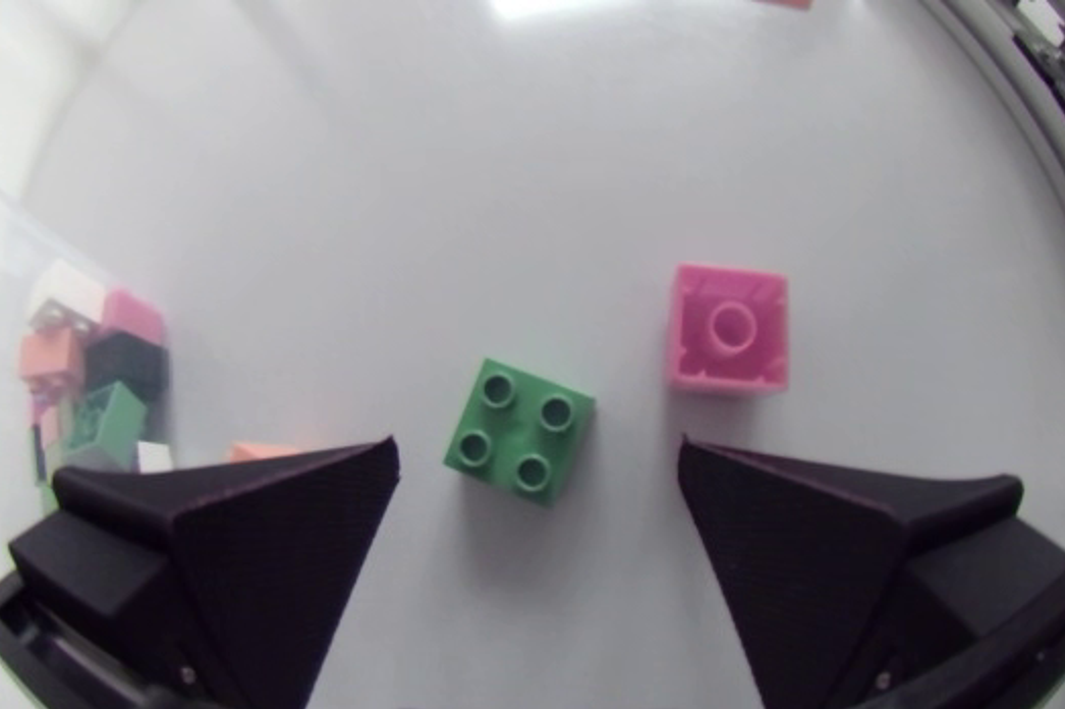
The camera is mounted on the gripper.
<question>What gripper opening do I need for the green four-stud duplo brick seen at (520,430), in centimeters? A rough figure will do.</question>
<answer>3 centimeters</answer>
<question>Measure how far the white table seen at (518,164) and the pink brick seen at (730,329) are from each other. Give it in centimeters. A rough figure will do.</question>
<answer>9 centimeters</answer>
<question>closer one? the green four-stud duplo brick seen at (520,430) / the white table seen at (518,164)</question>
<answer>The green four-stud duplo brick</answer>
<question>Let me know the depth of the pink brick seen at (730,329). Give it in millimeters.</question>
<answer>116 millimeters</answer>
